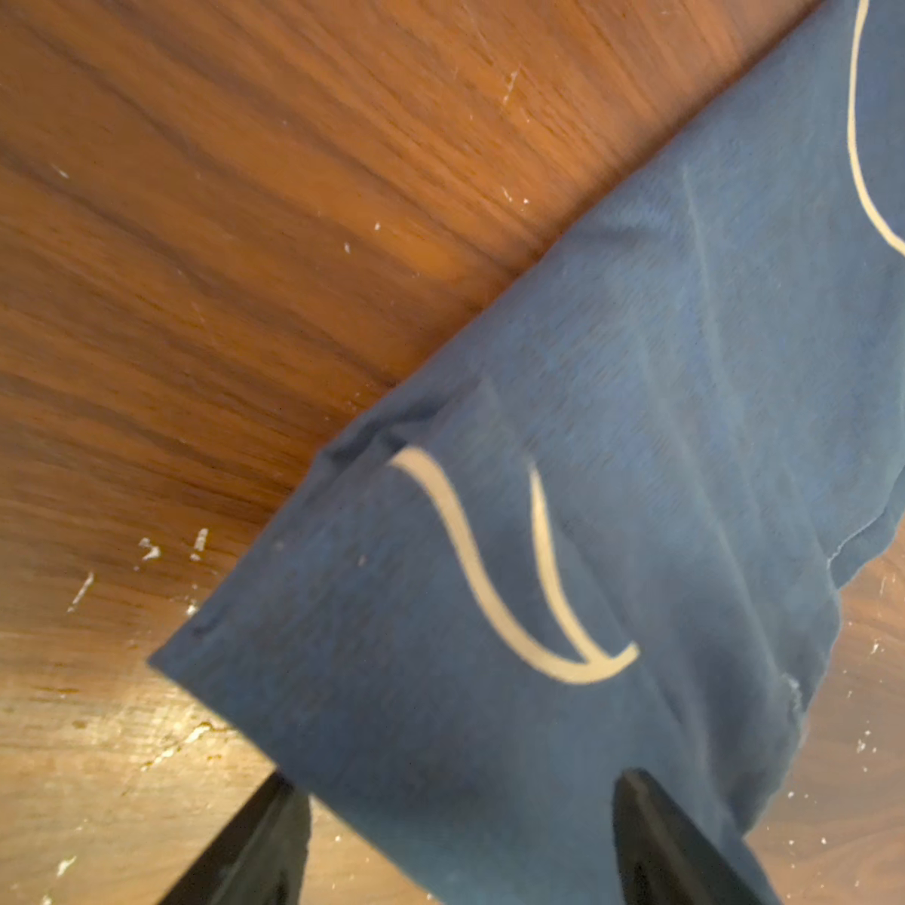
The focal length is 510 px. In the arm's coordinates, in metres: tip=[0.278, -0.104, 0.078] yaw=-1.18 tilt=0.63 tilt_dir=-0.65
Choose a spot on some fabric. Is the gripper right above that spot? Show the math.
Fabric: pixel (702, 498)
Going straight down, the gripper lands at: (340, 627)
Offset right in the image ≈ 0.123 m
Offset up in the image ≈ 0.027 m
Image right, in the arm's axes = (cos(yaw), sin(yaw)) = (cos(-1.18), sin(-1.18)) = (0.381, -0.925)
Image up, in the arm's axes = (-sin(yaw), cos(yaw)) = (0.925, 0.381)
Move = offset right × image right + offset up × image up = 0.123 × (0.381, -0.925) + 0.027 × (0.925, 0.381) = (0.072, -0.103) m
New position = tip + move = (0.278, -0.104) + (0.072, -0.103) = (0.350, -0.207) m
Length of the move = √(0.072² + (-0.103)²) = 0.126 m
Lined up (within 0.02 m)? 0.126 ≥ 0.02, so no
